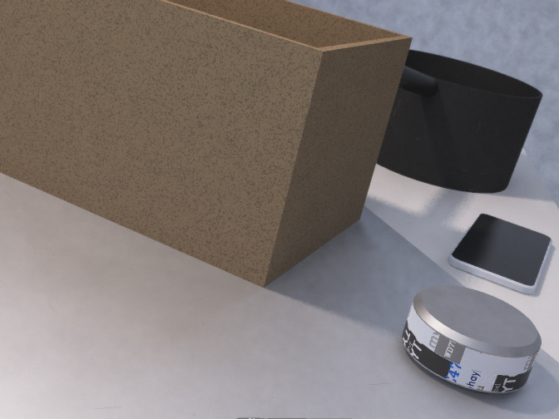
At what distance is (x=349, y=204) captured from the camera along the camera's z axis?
2.262 ft

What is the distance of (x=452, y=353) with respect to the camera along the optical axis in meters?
0.490

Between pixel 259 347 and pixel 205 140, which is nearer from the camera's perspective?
pixel 259 347

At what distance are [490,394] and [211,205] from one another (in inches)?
8.84

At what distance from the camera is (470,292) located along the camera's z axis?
1.809 feet

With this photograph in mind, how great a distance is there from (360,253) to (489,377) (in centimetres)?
19.4

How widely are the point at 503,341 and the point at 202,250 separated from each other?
0.713 feet

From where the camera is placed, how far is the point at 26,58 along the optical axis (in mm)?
607

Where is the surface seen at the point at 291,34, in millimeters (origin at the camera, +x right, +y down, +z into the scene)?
(11, -157, 718)

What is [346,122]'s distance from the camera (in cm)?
59.9

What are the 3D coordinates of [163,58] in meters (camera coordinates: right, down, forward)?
(-0.080, -0.105, 0.555)

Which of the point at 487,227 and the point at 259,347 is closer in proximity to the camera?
the point at 259,347

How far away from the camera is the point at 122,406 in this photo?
15.93 inches

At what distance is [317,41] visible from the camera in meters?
0.709

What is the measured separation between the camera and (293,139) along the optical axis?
0.527 meters

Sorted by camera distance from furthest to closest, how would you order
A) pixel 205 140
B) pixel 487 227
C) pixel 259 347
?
pixel 487 227 → pixel 205 140 → pixel 259 347

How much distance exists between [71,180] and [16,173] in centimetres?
5.5

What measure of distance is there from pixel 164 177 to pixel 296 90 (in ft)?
0.407

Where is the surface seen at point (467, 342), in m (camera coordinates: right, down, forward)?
(0.114, 0.081, 0.486)

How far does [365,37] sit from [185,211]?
0.768ft

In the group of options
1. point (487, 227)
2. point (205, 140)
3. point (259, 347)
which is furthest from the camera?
point (487, 227)

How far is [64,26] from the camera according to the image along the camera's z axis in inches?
23.02
